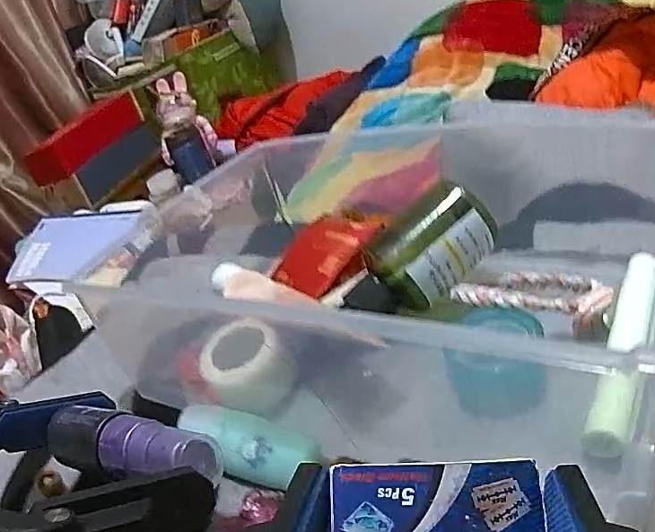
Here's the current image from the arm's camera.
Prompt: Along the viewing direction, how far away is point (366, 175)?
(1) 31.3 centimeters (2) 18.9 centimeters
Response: 1

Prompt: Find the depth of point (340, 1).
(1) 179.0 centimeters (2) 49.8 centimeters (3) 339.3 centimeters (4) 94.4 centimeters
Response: 1

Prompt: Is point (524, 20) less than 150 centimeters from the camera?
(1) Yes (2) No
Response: 1

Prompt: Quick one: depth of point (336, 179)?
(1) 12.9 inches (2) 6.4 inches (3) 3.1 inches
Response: 1

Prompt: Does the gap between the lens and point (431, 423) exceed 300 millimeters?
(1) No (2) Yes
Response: 1

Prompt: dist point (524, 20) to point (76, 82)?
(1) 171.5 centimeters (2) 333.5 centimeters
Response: 1

